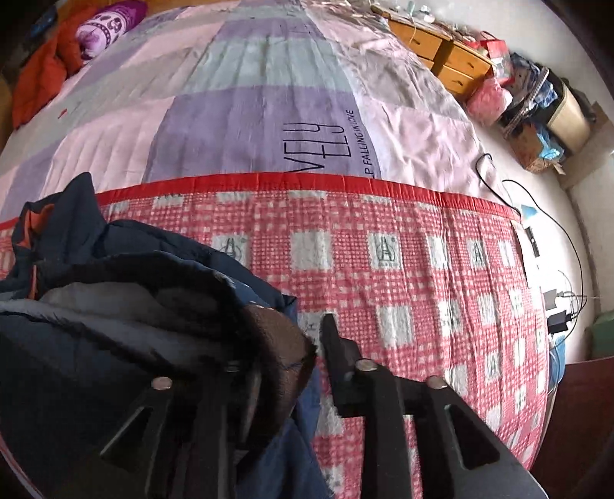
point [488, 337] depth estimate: 21 centimeters.
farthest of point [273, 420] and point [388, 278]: Point [388, 278].
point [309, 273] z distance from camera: 22 centimeters.
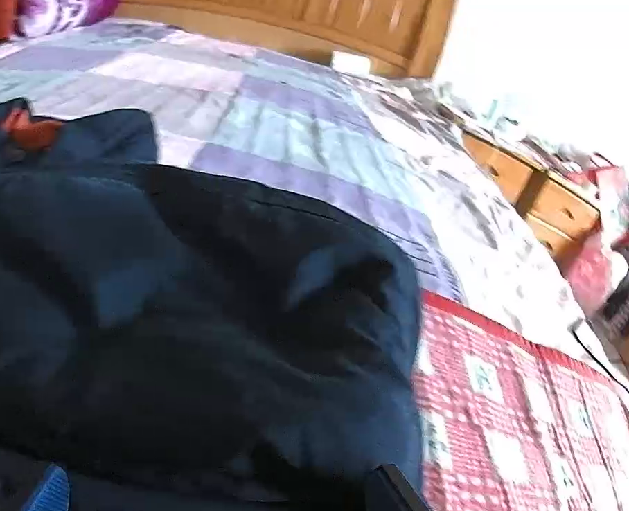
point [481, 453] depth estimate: 25 centimeters.
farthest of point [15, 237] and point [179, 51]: Point [179, 51].
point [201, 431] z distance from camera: 14 centimeters.
